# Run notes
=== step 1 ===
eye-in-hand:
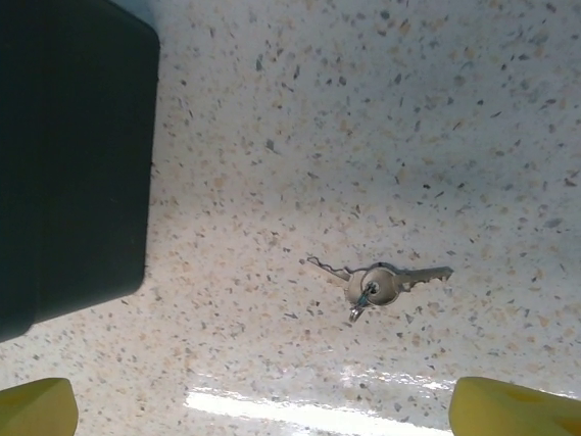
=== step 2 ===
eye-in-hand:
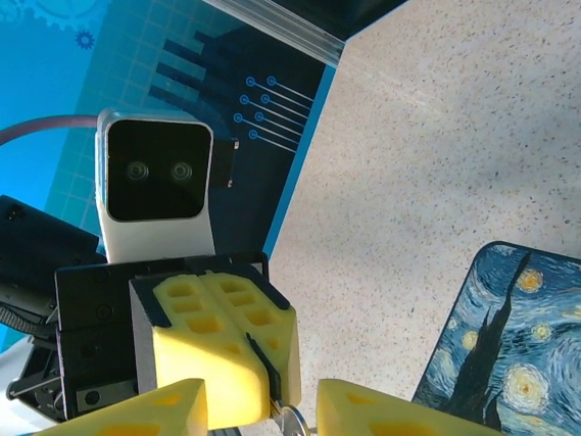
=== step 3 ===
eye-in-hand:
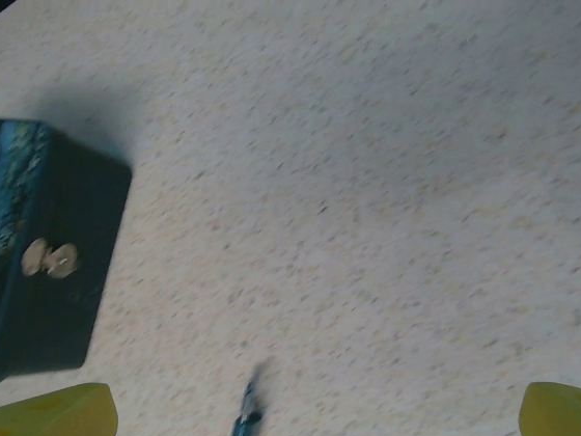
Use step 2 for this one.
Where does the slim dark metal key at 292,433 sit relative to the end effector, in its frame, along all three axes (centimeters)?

Move 0.8 centimeters to the right, 1.8 centimeters down and 0.4 centimeters forward.

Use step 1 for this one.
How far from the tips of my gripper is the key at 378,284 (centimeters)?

Distance is 7.2 centimeters.

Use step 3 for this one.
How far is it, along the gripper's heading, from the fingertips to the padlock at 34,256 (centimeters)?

16.3 centimeters along the approach axis.

